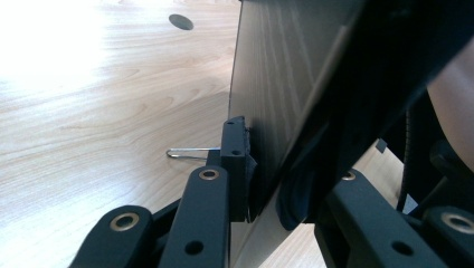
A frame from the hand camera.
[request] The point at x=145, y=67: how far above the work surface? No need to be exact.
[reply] About 0cm.
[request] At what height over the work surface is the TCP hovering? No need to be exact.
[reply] About 18cm.
